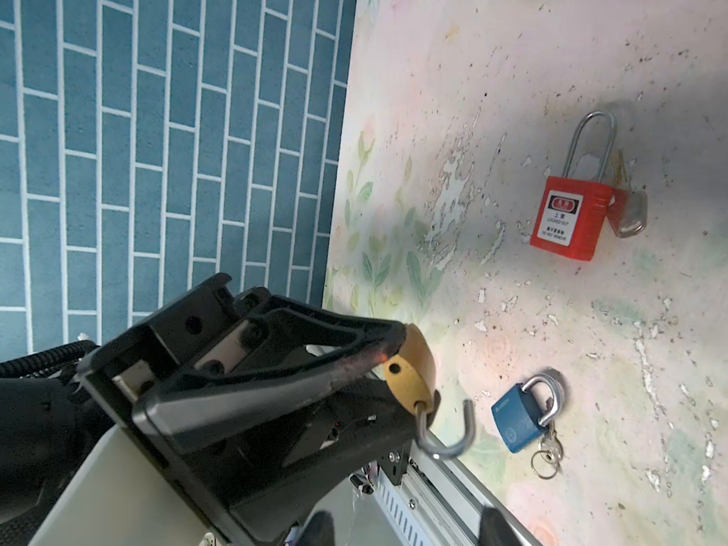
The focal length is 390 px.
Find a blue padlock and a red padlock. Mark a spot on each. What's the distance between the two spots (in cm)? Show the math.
Blue padlock: pixel (516, 412), depth: about 29.3 cm
Red padlock: pixel (575, 201), depth: about 24.9 cm
Offset in the image plane: about 13.8 cm
Depth offset = 29.3 - 24.9 = 4.4 cm
Distance = sqrt(offset in the image plane^2 + depth offset^2) = sqrt(13.8^2 + 4.4^2) = 14.5 cm
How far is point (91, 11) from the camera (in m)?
0.522
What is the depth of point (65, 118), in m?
0.535
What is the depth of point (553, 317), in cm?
28.4
